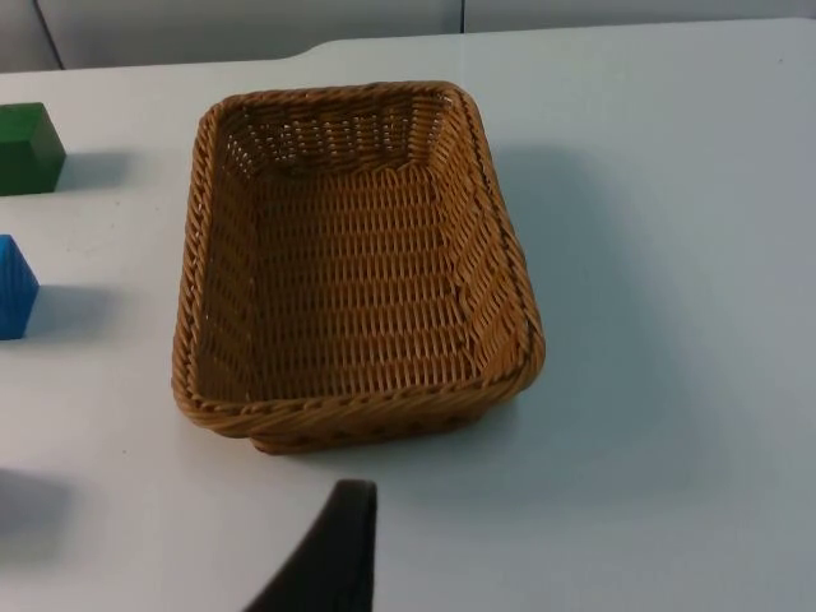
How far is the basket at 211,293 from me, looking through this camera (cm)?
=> 45.1 cm
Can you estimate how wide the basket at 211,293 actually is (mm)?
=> 199 mm
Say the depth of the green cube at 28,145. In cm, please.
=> 57.8 cm
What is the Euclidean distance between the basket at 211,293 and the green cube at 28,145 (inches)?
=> 9.3 in
